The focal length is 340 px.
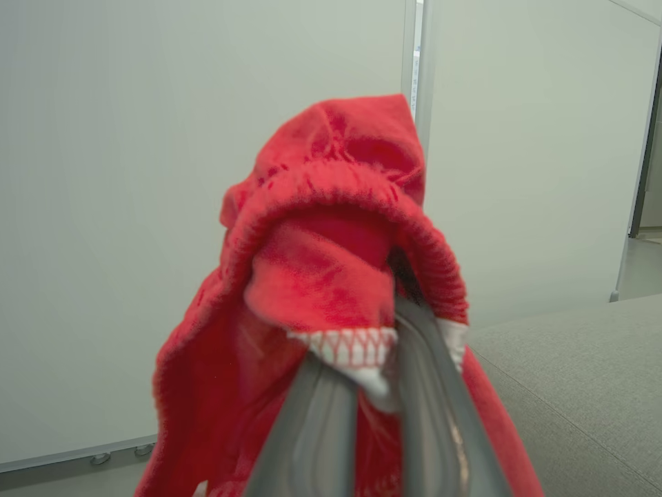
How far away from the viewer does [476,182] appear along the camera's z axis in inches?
35.36

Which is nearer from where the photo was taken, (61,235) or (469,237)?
(61,235)

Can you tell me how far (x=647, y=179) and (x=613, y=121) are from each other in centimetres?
365.4

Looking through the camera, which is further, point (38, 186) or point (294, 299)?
point (38, 186)

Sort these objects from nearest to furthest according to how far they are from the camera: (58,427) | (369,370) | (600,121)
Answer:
(369,370)
(58,427)
(600,121)

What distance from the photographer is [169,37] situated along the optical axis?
2.011ft

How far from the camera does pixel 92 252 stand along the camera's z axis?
2.164ft

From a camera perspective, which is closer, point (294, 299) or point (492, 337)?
point (294, 299)

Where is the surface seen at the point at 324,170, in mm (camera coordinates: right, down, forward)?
(-1, -17, 73)

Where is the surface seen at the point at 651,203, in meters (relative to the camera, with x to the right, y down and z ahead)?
(3.815, -0.534, 3.552)

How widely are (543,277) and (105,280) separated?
1.199 meters

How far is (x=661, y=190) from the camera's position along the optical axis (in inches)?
139.77

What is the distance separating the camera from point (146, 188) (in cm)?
66.3

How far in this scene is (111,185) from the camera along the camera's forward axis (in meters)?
0.644

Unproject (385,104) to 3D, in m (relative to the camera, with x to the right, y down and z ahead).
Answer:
(0.015, -0.040, 0.091)

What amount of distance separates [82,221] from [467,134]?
87.4 centimetres

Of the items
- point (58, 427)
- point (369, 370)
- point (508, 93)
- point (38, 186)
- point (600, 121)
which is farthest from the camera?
point (600, 121)

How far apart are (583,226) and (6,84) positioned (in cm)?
150.3

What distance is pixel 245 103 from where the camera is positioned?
678 mm

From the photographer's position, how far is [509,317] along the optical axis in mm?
1052

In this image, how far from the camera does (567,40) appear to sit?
2.890 feet

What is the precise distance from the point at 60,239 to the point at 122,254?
100mm

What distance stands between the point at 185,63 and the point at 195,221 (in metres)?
0.296
